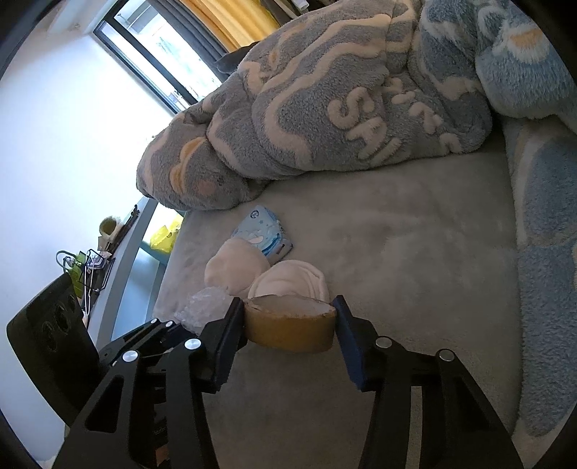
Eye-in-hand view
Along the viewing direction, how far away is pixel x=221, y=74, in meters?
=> 1.314 m
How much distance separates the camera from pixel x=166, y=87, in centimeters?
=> 158.9 cm
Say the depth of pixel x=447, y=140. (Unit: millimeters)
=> 162 mm
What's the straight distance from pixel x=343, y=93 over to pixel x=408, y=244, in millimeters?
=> 149 mm
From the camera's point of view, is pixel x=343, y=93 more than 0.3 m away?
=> No
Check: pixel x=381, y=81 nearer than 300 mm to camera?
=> Yes
